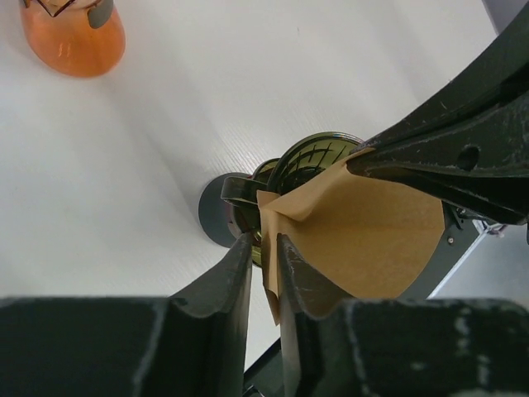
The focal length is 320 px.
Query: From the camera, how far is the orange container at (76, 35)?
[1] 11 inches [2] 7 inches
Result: [1] 11 inches
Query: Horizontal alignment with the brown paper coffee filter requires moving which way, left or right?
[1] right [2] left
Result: [1] right
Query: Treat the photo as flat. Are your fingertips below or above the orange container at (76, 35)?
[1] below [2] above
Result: [1] below
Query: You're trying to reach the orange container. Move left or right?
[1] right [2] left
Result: [2] left
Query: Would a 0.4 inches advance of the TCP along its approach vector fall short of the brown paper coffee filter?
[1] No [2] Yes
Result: [2] Yes
